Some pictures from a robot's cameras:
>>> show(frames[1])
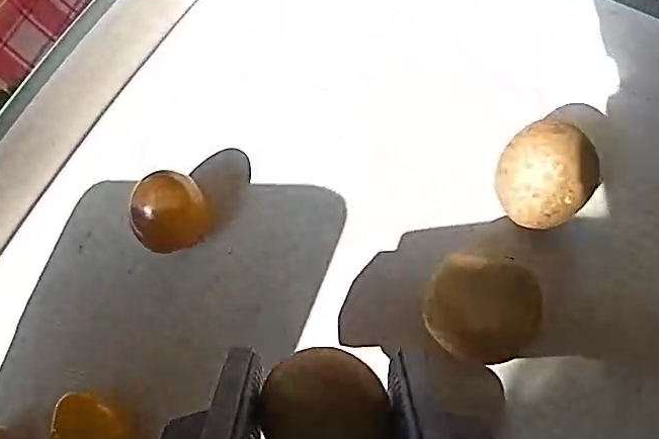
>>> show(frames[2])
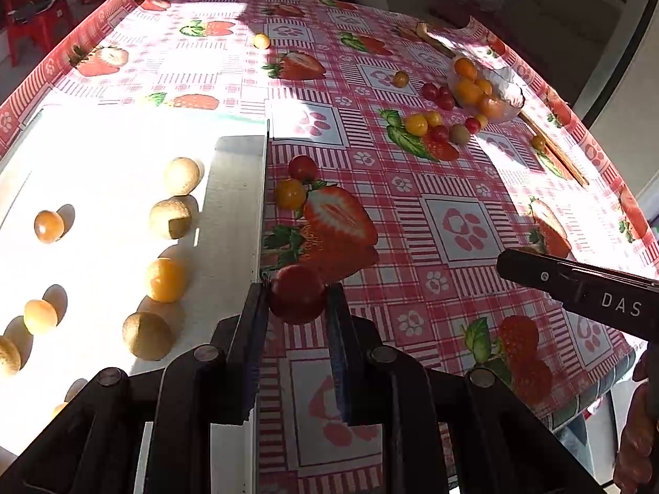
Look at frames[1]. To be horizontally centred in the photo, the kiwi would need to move left.
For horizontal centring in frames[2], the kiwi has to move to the right.
